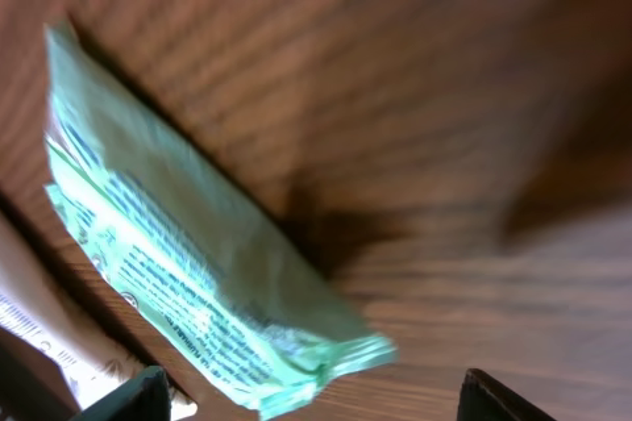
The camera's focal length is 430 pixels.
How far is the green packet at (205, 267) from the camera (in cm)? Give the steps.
True size ≈ 10.8 cm
Edge pixels: (48, 115), (325, 383)
Size in pixels = √((325 − 48)² + (383 − 115)²) = 385 px
Distance from the camera = focal length × true size ÷ size in pixels = 430 × 10.8 ÷ 385 = 12.1 cm
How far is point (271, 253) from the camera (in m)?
0.121
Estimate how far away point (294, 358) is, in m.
0.116
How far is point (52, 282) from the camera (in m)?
0.234
